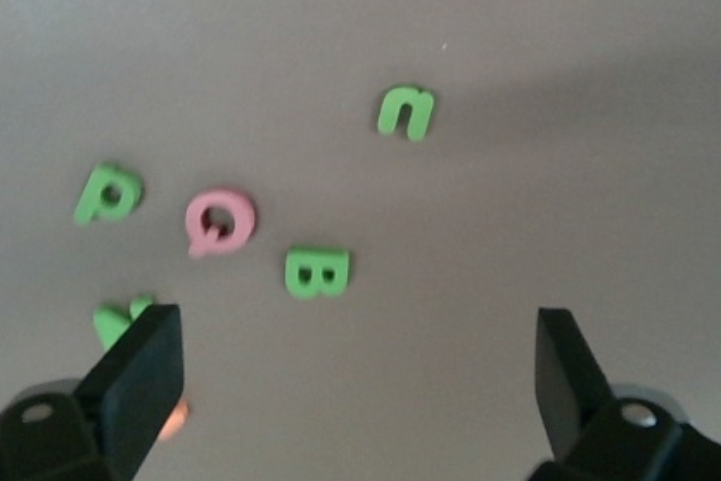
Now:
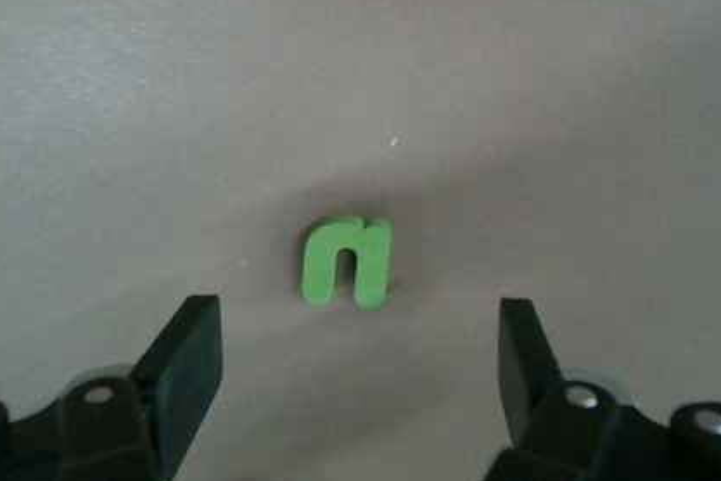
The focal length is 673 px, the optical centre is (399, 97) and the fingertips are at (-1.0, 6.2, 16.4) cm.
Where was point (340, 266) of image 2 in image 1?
[402, 113]
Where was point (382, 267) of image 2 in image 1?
[427, 117]
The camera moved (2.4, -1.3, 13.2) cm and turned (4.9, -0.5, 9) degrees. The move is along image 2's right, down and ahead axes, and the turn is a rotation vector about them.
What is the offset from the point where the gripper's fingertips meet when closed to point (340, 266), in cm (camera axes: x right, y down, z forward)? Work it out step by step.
Same point in image 1: (402, 113)
Lens distortion: small
Corrected for the turn = (402, 113) rotated by (-4.9, 0.5, -9) degrees = (415, 169)
Parallax in y = 169 − 266 = -97 px
Pixels from centre = 169 − 97 = 72 px
Depth = (focal length × move down − pixels from centre × move ahead) / parallax = (673 × (-1.3) − 72 × 13.2) / (-97) = (-874.9 − 950.4) / (-97) = -1825.3 / (-97) = 18.8 cm
Right of the camera = (x − centre x) × depth / focal length = (340 − 399) × 18.8 / 673 = -1.6 cm
Down from the camera = (y − centre y) × depth / focal length = (266 − 97) × 18.8 / 673 = 4.7 cm
From the fingertips = (right, down, depth) − fingertips = (-1.6, 4.7, 18.8) − (-1.0, 6.2, 16.4) = (-0.6, -1.5, 2.4) cm
If I closed now, would that point be between the fingertips? no
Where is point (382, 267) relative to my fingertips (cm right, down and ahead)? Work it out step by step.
Same point in image 1: (427, 117)
Lens distortion: small
Corrected for the turn = (427, 117) rotated by (-4.9, 0.5, -9) degrees = (440, 170)
Parallax in y = 170 − 267 = -97 px
Pixels from centre = 170 − 97 = 73 px
Depth = (focal length × move down − pixels from centre × move ahead) / parallax = (673 × (-1.3) − 73 × 13.2) / (-97) = (-874.9 − 963.6) / (-97) = -1838.5 / (-97) = 19.0 cm
Right of the camera = (x − centre x) × depth / focal length = (382 − 399) × 19.0 / 673 = -0.5 cm
Down from the camera = (y − centre y) × depth / focal length = (267 − 97) × 19.0 / 673 = 4.8 cm
From the fingertips = (right, down, depth) − fingertips = (-0.5, 4.8, 19.0) − (-1.0, 6.2, 16.4) = (0.5, -1.4, 2.6) cm
If I closed now, would that point be between the fingertips? no
